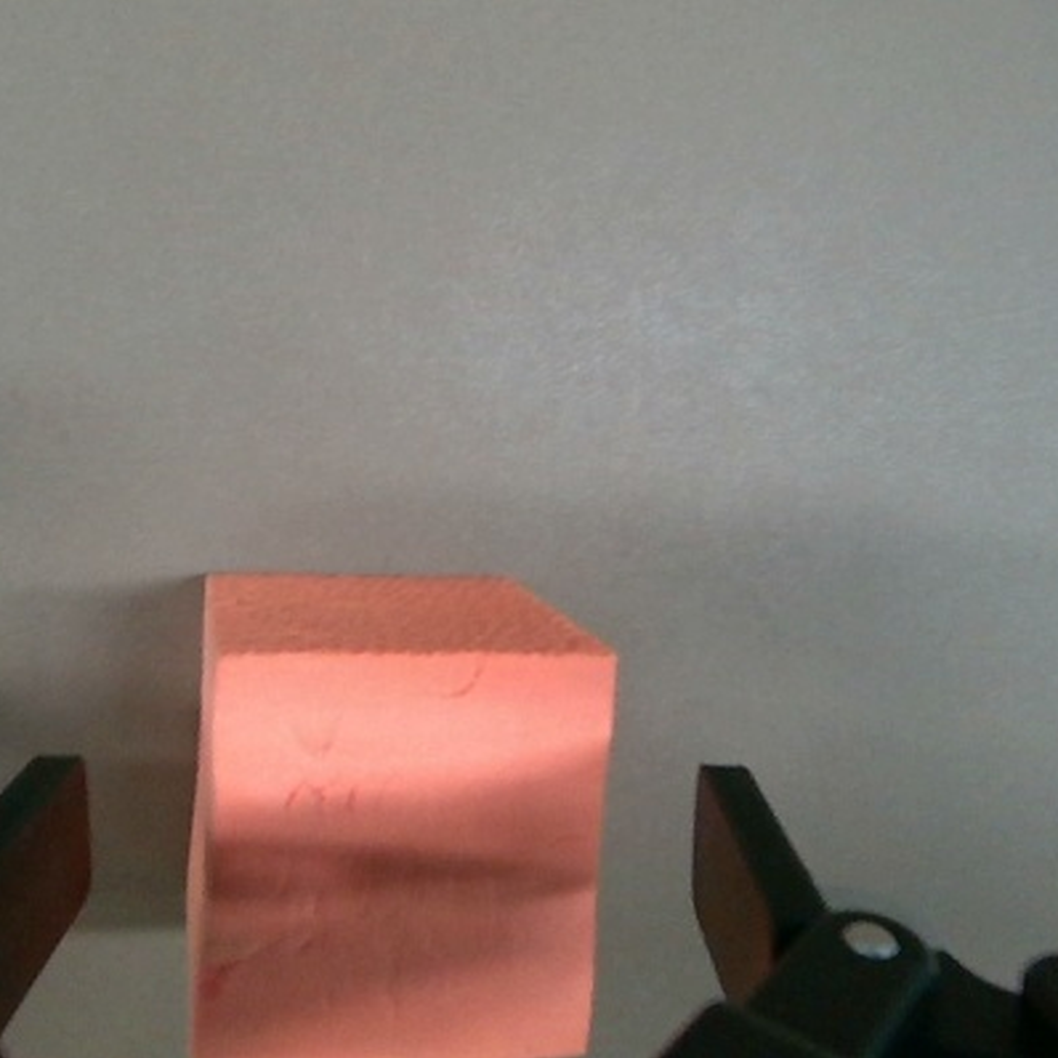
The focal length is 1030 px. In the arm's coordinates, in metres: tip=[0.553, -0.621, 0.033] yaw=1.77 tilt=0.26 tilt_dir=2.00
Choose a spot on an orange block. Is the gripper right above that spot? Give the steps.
Orange block: pixel (402, 809)
Where the gripper would land: (393, 823)
Error right in the image ≈ -0.003 m
Error up in the image ≈ 0.012 m
Image right, in the arm's axes = (cos(yaw), sin(yaw)) = (cos(1.77), sin(1.77)) = (-0.198, 0.980)
Image up, in the arm's axes = (-sin(yaw), cos(yaw)) = (-0.980, -0.198)
Move = error right * image right + error up * image up = -0.003 * (-0.198, 0.980) + 0.012 * (-0.980, -0.198) = (-0.011, -0.005) m
New position = tip + move = (0.553, -0.621) + (-0.011, -0.005) = (0.542, -0.626) m
Distance to move = sqrt((-0.011)^2 + (-0.005)^2) = 0.012 m
Lined up (within 0.02 m)? 0.012 < 0.02, so yes
